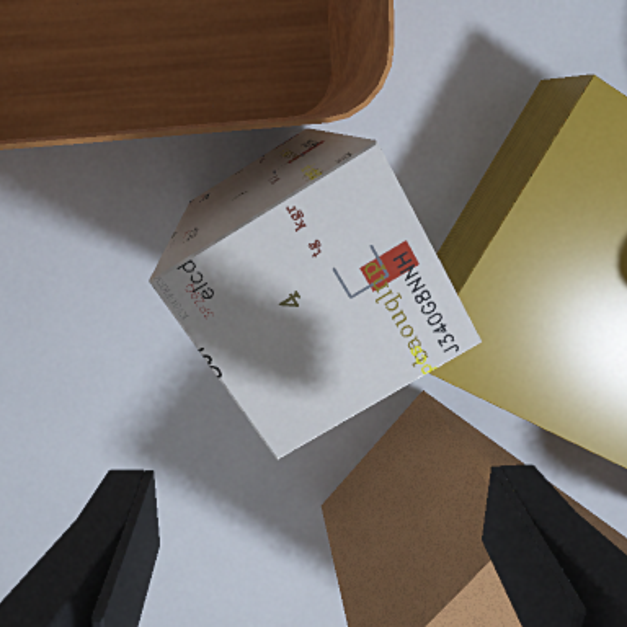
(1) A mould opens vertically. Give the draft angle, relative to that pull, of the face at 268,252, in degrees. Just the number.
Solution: 90
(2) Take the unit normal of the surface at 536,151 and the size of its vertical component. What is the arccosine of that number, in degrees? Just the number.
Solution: 89
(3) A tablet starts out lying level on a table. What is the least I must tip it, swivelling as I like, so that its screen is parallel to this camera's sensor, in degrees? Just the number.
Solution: 20
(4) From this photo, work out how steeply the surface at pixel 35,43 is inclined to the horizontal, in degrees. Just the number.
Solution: 0
